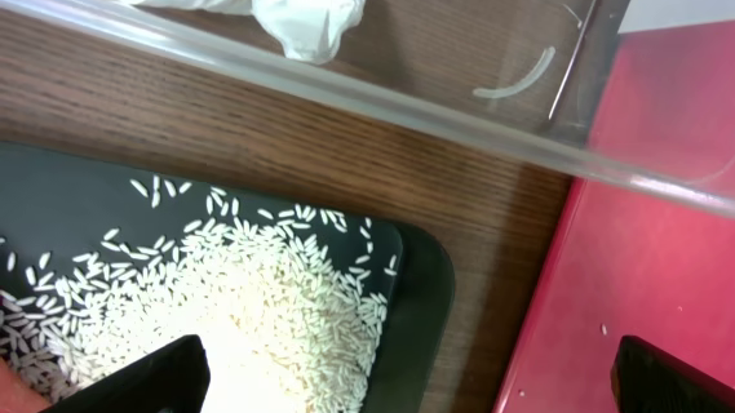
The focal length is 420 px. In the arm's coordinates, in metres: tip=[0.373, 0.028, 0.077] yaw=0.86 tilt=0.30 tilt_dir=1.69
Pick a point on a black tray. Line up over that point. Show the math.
Black tray: at (70, 199)
Spot straight below the gripper: (370, 241)
Offset right in the image ~ -0.108 m
Offset up in the image ~ 0.022 m
Image right, in the arm's axes = (cos(yaw), sin(yaw)) = (cos(0.86), sin(0.86)) = (0.652, 0.758)
Image up, in the arm's axes = (-sin(yaw), cos(yaw)) = (-0.758, 0.652)
Move = offset right * image right + offset up * image up = -0.108 * (0.652, 0.758) + 0.022 * (-0.758, 0.652) = (-0.087, -0.068) m
Target = tip + move = (0.373, 0.028) + (-0.087, -0.068) = (0.286, -0.040) m
Length of the move = sqrt((-0.087)**2 + (-0.068)**2) = 0.110 m
Lined up already (within 0.02 m)? 0.110 >= 0.02, so no
